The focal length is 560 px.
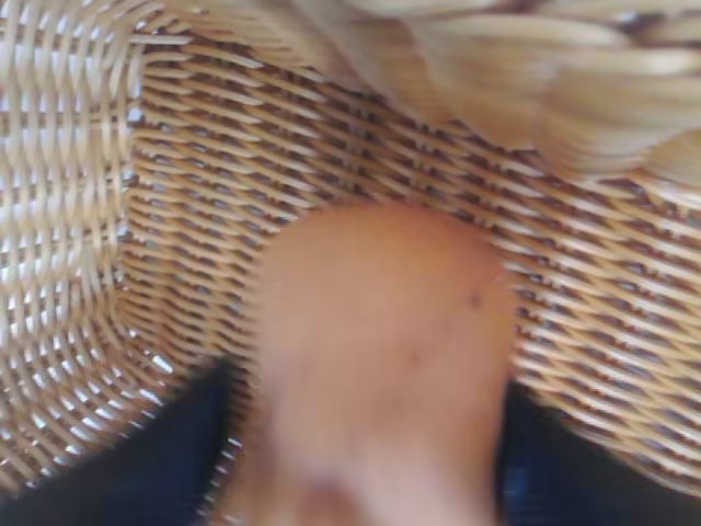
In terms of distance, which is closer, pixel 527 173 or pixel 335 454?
pixel 335 454

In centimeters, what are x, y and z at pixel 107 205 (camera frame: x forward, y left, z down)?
(18.7, 8.1, -1.5)

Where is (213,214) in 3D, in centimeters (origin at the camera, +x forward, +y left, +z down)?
(18.0, 4.5, -1.2)

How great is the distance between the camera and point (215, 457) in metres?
0.112

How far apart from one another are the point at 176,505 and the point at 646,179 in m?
0.127

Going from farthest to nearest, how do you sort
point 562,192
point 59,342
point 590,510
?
1. point 59,342
2. point 562,192
3. point 590,510

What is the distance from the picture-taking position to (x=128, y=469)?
0.080 meters

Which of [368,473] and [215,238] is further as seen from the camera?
[215,238]

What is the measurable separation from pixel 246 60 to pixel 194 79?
0.018 metres

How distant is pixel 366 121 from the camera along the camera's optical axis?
157 millimetres

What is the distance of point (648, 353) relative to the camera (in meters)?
0.152

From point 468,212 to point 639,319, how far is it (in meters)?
0.053

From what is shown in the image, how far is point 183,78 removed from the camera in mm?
170

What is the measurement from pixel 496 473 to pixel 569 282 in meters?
0.069

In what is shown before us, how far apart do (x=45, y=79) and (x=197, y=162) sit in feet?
0.151

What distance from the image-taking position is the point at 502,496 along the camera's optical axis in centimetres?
10.1

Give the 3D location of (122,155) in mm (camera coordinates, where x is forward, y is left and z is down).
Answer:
(182, 75, -31)

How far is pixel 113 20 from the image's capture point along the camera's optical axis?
0.527 ft

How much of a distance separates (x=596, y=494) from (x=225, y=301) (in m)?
0.135

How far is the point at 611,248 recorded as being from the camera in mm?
148

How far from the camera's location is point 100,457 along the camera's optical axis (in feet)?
0.258

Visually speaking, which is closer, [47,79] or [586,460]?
[586,460]

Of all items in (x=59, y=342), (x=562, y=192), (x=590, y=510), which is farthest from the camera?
(x=59, y=342)
